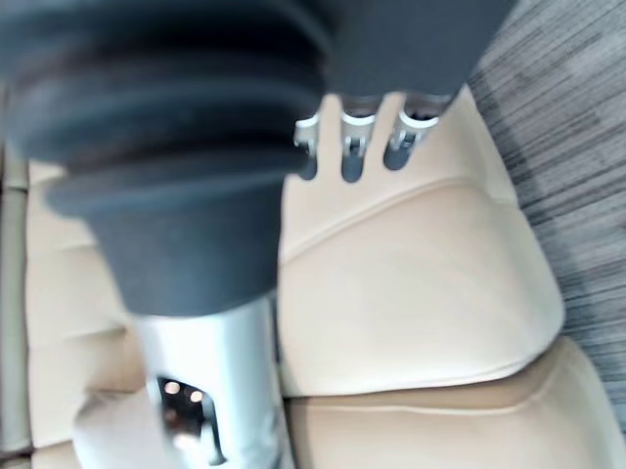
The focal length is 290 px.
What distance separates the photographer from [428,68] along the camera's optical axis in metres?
0.075

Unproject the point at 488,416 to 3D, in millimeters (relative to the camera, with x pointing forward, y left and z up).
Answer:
(234, -147, -138)

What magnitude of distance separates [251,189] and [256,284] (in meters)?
0.022

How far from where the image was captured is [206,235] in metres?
0.062

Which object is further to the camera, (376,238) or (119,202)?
(376,238)

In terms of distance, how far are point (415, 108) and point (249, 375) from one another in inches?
3.84

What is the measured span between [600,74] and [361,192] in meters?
0.478

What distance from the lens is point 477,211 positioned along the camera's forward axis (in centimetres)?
26.2

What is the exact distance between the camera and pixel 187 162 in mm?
53

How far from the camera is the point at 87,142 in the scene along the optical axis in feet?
0.165

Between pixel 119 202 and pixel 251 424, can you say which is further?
pixel 251 424

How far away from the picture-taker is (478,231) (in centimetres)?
25.8

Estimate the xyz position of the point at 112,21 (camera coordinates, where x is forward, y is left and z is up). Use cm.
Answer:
(4.3, 2.9, 3.3)

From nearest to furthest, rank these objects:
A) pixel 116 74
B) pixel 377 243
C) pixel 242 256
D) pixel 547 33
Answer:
1. pixel 116 74
2. pixel 242 256
3. pixel 377 243
4. pixel 547 33

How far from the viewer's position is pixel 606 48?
1.435 ft

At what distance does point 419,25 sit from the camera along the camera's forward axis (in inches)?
2.48

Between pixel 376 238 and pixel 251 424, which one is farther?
pixel 376 238

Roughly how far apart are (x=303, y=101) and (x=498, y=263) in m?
0.255

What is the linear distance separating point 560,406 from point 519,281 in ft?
0.337

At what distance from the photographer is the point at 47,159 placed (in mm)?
53

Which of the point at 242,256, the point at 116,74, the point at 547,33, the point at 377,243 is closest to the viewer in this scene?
the point at 116,74

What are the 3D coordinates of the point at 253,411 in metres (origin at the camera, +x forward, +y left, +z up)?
(0.074, 0.013, -0.042)
